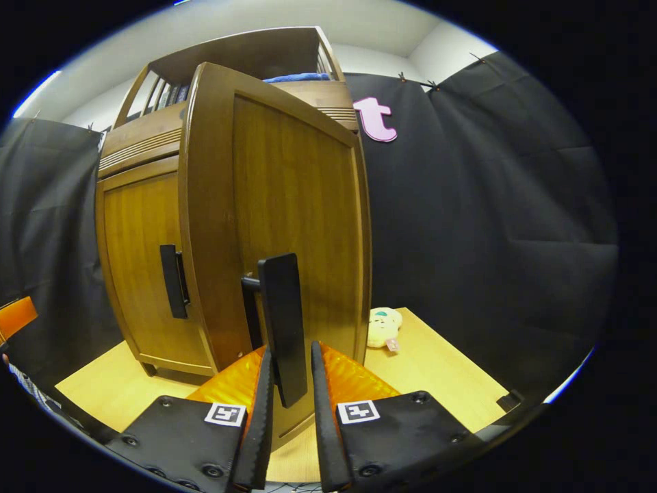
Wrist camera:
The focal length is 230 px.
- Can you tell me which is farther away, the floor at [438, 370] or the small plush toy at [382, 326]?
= small plush toy
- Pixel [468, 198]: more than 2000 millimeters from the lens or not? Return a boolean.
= False
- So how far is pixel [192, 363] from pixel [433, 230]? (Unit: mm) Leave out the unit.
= 1021
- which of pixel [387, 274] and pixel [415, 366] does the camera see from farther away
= pixel [387, 274]
